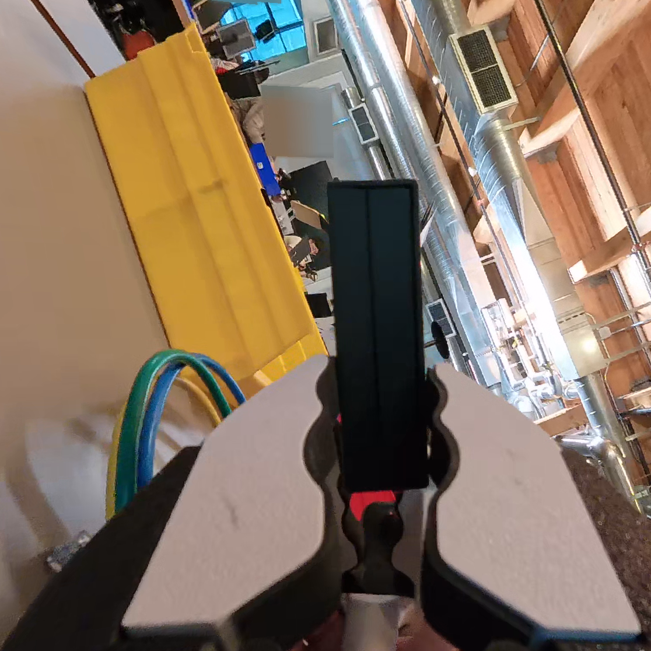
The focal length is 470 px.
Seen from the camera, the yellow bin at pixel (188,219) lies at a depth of 38.8 centimeters.
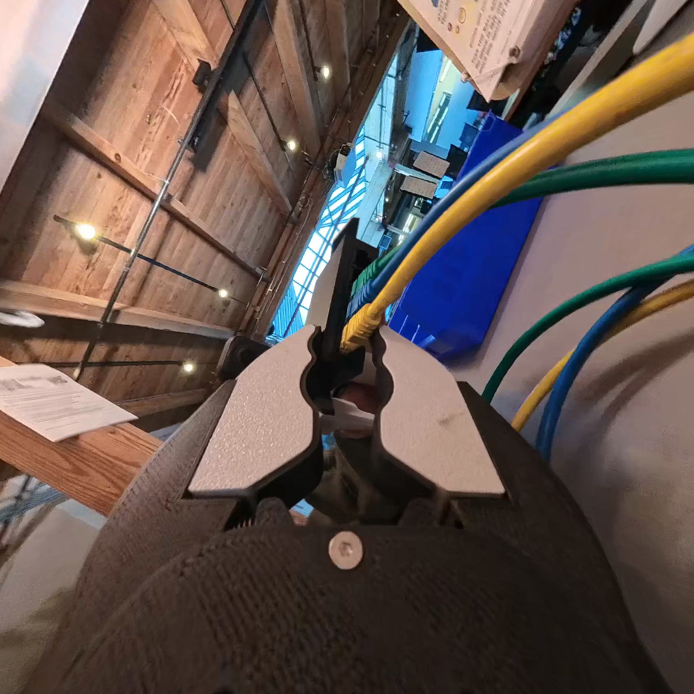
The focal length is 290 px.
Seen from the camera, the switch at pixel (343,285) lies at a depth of 14.7 centimeters.
